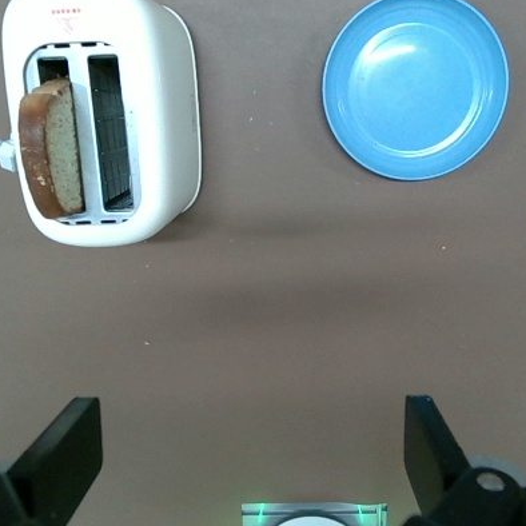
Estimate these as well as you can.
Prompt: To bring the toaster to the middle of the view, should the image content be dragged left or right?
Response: right

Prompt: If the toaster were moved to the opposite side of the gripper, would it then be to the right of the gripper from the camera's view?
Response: yes

